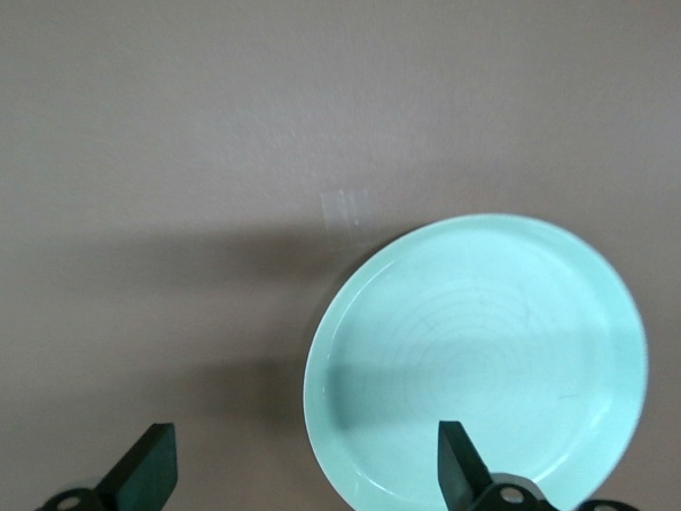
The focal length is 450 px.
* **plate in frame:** Yes
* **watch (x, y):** Not in the image
